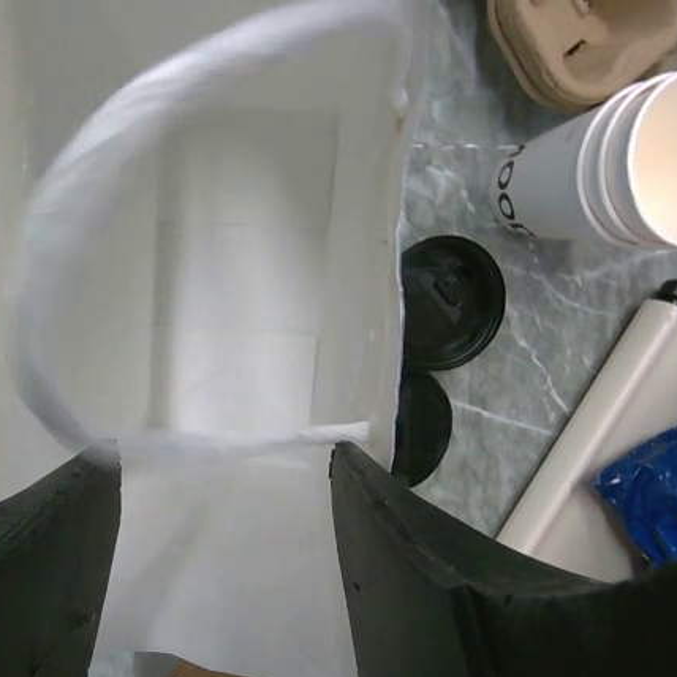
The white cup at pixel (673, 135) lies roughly 11.6 inches from the fingertips.
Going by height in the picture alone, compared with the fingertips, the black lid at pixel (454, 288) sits higher.
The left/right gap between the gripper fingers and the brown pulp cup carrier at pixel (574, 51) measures 8.6 inches right.
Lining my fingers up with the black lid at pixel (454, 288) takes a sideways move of 5.9 inches right.
